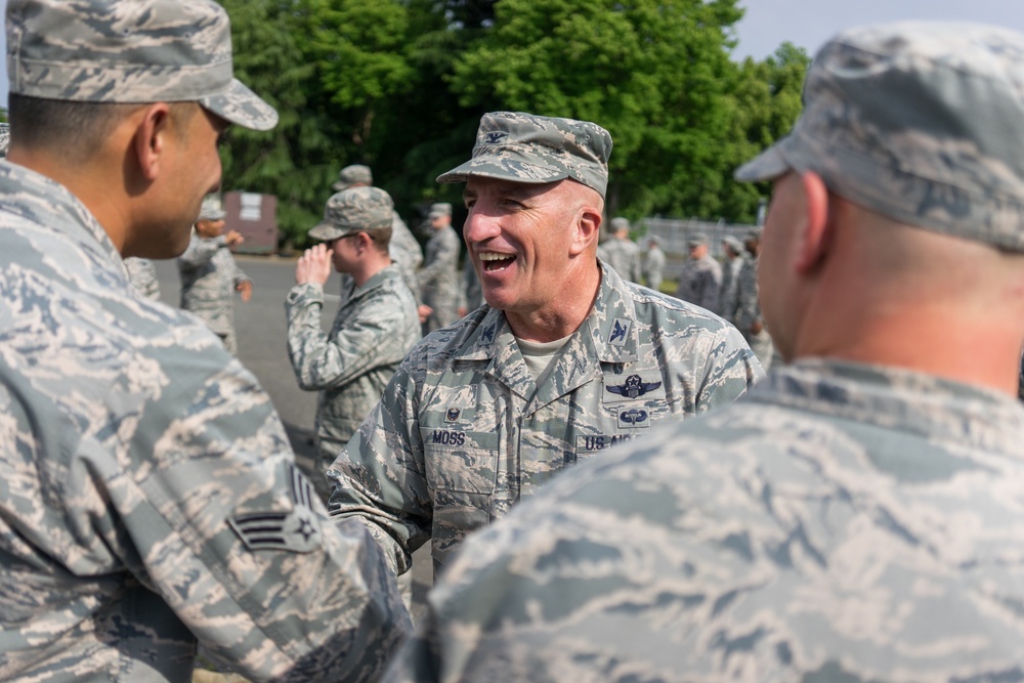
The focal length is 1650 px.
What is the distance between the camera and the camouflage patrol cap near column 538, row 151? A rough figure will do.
2.4 m
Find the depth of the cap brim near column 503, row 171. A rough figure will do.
2.3 m
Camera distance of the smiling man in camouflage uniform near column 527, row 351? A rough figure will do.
2.4 m
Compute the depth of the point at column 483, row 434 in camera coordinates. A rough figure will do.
2.3 m
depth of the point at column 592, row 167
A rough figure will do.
2.4 m
